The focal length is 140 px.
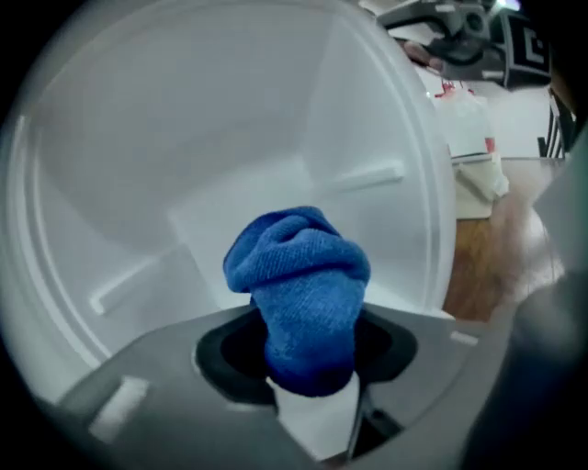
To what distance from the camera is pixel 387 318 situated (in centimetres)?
6.5

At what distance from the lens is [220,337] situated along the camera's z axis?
5.4cm

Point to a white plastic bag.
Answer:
(468, 137)

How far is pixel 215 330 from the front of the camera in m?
0.058

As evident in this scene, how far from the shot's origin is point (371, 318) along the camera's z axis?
67 mm

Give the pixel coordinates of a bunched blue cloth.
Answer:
[299,295]
